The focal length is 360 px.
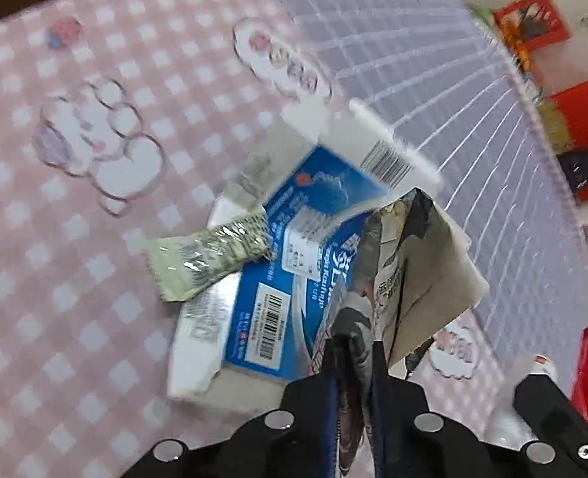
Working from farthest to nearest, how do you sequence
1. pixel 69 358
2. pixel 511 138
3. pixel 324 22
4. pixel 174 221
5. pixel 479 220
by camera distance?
pixel 511 138, pixel 479 220, pixel 324 22, pixel 174 221, pixel 69 358

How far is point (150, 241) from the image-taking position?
0.581ft

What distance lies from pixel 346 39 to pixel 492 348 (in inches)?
14.56

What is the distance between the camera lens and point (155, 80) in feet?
0.645

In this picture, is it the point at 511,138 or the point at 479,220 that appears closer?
the point at 479,220

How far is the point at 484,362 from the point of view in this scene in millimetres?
335

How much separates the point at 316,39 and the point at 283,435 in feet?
1.041

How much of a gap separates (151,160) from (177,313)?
8.3 cm

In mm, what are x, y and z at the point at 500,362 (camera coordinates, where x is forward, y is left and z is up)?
(357, -238, -145)

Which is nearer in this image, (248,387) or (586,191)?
(248,387)

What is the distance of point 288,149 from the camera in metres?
0.195

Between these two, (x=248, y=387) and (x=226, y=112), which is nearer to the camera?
(x=248, y=387)

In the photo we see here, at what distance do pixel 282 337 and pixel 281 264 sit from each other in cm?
4.3

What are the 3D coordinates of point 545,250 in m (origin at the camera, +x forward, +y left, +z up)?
(0.540, -0.449, -0.015)

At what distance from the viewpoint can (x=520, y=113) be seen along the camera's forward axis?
2.149 ft

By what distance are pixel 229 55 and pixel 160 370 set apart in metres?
0.206

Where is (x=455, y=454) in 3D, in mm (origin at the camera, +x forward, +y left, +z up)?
(60, -32, -45)

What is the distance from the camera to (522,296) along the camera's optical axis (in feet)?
1.415

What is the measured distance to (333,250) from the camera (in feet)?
0.785

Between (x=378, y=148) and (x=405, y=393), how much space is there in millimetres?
152

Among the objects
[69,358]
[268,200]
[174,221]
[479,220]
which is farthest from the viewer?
[479,220]

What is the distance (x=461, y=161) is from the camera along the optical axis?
1.332 feet

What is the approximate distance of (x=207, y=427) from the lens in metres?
0.167
